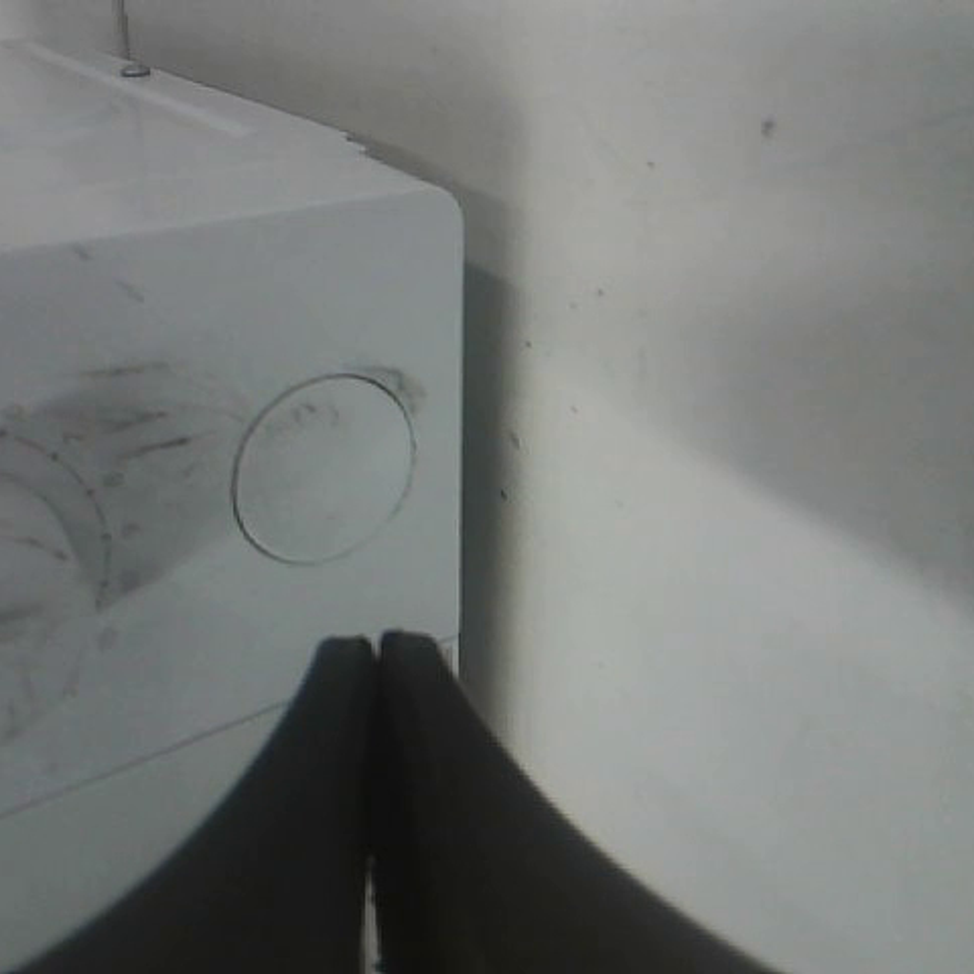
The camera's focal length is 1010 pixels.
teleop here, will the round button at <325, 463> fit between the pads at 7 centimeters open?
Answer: Yes
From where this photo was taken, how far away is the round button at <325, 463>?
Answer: Approximately 175 millimeters
